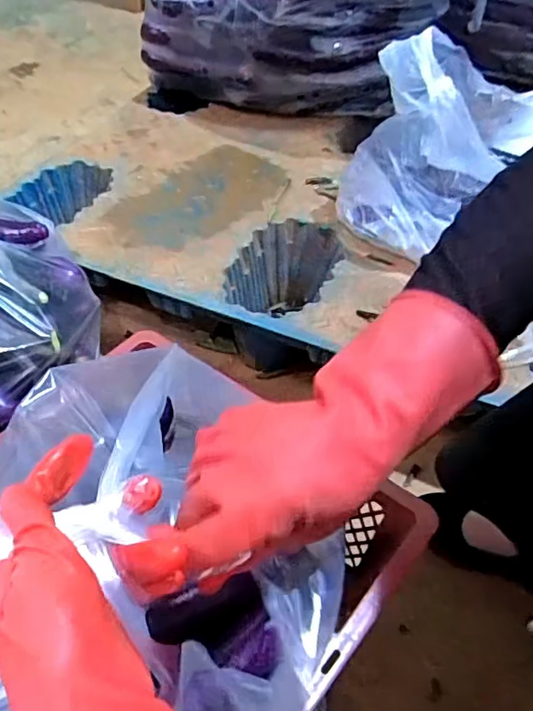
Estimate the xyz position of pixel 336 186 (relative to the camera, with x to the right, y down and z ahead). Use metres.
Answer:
(0.101, -0.265, 0.959)

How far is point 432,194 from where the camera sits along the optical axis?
835 mm

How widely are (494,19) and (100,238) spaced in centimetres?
80.3

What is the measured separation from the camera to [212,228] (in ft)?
2.83

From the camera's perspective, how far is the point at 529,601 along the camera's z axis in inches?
25.52

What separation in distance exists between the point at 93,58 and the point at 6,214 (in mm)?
1226

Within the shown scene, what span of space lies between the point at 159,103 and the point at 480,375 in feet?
3.46

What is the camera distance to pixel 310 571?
32.5 cm

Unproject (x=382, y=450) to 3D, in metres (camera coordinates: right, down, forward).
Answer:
(0.054, 0.048, 0.284)

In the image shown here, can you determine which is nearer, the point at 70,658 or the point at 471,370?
the point at 70,658

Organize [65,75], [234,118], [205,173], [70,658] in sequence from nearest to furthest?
1. [70,658]
2. [205,173]
3. [234,118]
4. [65,75]

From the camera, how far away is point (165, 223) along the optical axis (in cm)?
87.2

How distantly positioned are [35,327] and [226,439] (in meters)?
0.37

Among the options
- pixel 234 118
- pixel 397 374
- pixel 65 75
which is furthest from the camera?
pixel 65 75

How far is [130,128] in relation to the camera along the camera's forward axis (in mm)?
1086

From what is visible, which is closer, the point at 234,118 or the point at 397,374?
the point at 397,374

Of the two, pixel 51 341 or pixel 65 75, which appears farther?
pixel 65 75

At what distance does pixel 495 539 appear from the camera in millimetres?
614

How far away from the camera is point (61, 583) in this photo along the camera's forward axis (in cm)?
21.9

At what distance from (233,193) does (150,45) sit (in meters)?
0.38

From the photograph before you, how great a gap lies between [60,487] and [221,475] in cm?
9.0

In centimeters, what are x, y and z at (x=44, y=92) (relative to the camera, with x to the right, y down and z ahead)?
(-58.5, -67.3, 145.3)

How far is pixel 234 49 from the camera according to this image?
3.375ft
